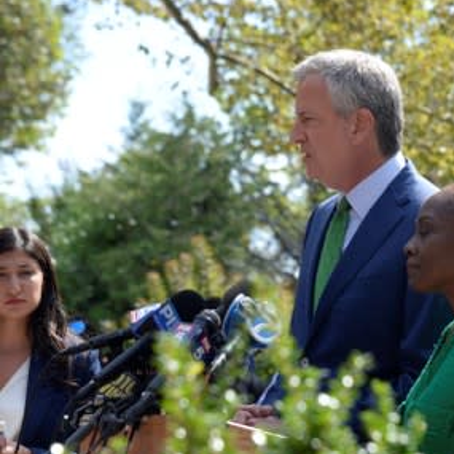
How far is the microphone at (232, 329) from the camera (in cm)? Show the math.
Edge pixels: (240, 294), (209, 378)
Physical size across the view ≈ 22.1 cm
Size in the image = sqrt((240 - 209)^2 + (378 - 294)^2) = 90 px
Focal length ≈ 2460 px
Depth = focal length * physical size / size in the image = 2460 * 22.1 / 90 = 604.1 cm
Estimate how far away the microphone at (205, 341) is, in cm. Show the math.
Edge pixels: (220, 314), (194, 355)
Physical size across the view ≈ 12.2 cm
Size in the image = sqrt((220 - 194)^2 + (355 - 314)^2) = 49 px
Depth = focal length * physical size / size in the image = 2460 * 12.2 / 49 = 612.5 cm
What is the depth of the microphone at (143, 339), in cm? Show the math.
Edge pixels: (78, 390), (201, 310)
Physical size across the view ≈ 38.1 cm
Size in the image = sqrt((201 - 78)^2 + (390 - 310)^2) = 147 px
Depth = focal length * physical size / size in the image = 2460 * 38.1 / 147 = 637.6 cm
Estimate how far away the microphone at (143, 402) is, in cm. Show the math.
Edge pixels: (164, 376), (124, 423)
Physical size across the view ≈ 14.6 cm
Size in the image = sqrt((164 - 124)^2 + (423 - 376)^2) = 62 px
Depth = focal length * physical size / size in the image = 2460 * 14.6 / 62 = 579.3 cm
